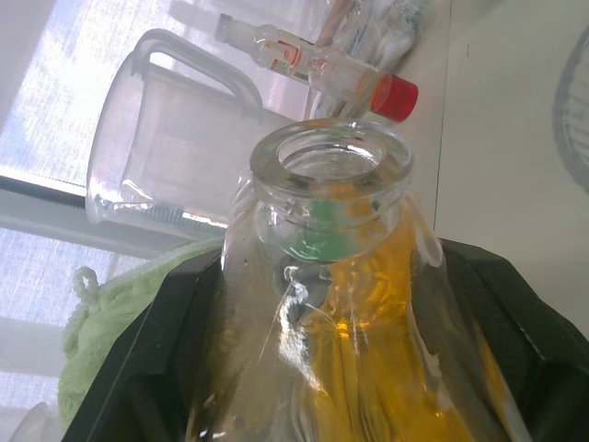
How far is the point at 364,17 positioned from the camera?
0.397 m

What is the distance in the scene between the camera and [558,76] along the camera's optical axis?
0.640 feet

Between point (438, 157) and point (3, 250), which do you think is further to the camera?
point (3, 250)

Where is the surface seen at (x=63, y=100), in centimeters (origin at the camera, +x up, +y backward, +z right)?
(22.0, -64.6, -41.8)

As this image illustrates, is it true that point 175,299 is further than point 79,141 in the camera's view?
No

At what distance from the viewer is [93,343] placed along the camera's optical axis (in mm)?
264

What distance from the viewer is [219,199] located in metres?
0.360

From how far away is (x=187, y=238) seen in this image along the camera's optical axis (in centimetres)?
38.3

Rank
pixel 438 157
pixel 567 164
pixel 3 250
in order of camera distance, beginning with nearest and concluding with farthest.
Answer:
pixel 567 164 < pixel 438 157 < pixel 3 250

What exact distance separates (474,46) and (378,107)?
90 mm

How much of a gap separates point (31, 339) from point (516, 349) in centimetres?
66.8

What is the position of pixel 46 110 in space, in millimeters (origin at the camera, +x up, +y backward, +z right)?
(197, -631, -440)

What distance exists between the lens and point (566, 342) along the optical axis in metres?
0.061

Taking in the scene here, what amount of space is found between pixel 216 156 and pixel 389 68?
20.0cm

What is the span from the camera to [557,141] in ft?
0.609

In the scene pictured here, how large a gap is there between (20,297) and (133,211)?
34.7cm

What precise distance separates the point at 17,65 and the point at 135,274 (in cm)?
56.9

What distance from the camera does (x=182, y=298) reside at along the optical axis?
7.0 centimetres

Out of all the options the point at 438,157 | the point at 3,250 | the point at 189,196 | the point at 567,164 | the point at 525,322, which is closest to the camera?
the point at 525,322

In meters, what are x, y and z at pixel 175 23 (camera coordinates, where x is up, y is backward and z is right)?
(0.430, -0.775, -0.260)

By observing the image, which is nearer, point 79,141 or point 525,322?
point 525,322

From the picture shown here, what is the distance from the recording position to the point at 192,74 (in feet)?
1.160

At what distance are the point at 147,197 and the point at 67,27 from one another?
0.531 m
